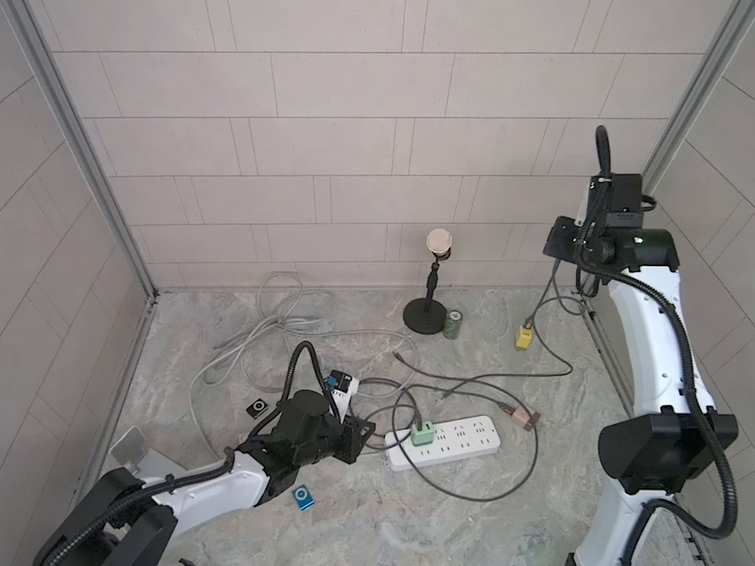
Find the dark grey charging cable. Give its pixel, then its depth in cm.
(467, 385), 102.2 cm
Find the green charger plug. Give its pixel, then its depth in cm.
(422, 436), 88.0 cm
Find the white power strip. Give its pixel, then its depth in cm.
(470, 438), 91.8 cm
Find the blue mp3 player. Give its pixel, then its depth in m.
(303, 497), 0.854 m
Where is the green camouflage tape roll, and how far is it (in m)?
(454, 319), 1.066 m
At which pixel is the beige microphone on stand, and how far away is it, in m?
(425, 316), 1.138 m
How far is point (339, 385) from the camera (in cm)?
75.3
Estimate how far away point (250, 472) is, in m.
0.589
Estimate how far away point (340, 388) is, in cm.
75.2
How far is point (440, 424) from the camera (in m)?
0.936
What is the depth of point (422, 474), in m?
0.884
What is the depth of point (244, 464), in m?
0.604
